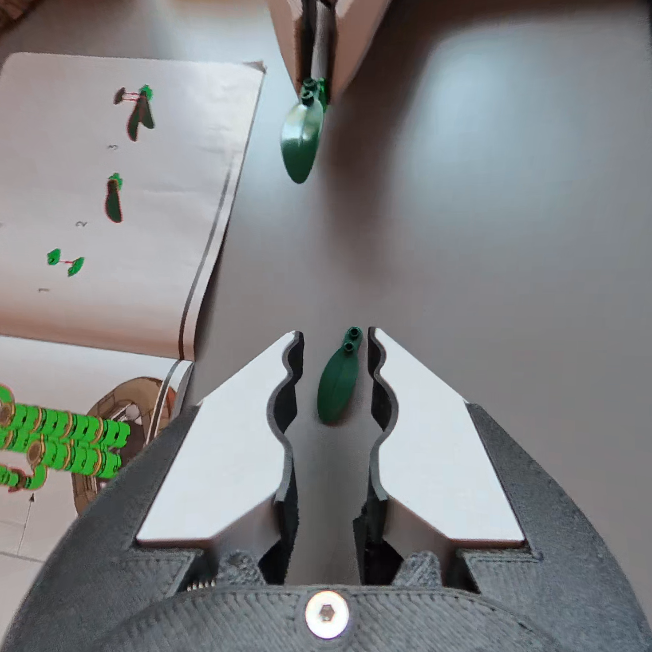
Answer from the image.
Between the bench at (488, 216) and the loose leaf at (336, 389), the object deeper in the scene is the bench.
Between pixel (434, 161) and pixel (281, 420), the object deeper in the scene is pixel (434, 161).
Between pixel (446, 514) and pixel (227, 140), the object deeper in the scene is pixel (227, 140).
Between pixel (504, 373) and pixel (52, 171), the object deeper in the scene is pixel (52, 171).
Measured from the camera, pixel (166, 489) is 7.0 cm away.
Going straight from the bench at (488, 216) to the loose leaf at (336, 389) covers 12.3 cm.
